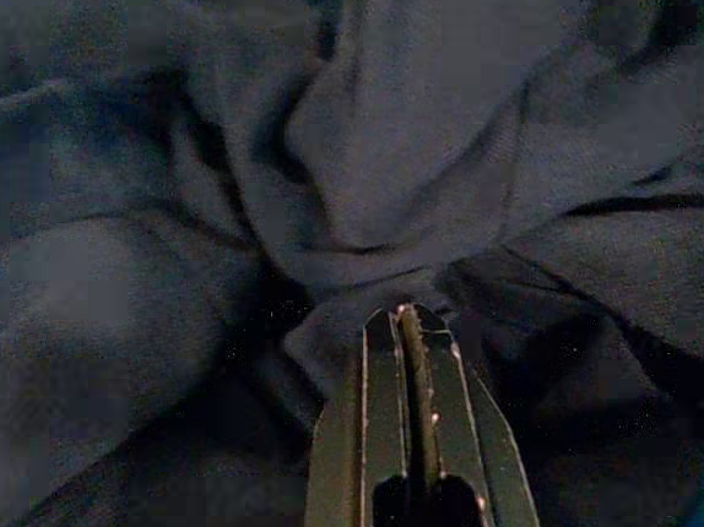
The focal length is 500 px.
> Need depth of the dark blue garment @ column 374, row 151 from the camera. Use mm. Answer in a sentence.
In this image, the depth of the dark blue garment @ column 374, row 151 is roughly 94 mm.
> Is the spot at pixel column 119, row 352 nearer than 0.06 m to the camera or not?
Nope.
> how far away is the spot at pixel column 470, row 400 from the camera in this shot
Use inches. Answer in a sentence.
The distance between the lens and the spot at pixel column 470, row 400 is 2.8 in.
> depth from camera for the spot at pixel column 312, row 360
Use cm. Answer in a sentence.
The spot at pixel column 312, row 360 sits 10.9 cm from the camera.
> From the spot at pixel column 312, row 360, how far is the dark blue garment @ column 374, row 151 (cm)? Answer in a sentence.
distance from the spot at pixel column 312, row 360 to the dark blue garment @ column 374, row 151 is roughly 4.6 cm
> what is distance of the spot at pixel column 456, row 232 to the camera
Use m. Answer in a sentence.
The estimated depth of the spot at pixel column 456, row 232 from the camera is 0.107 m.
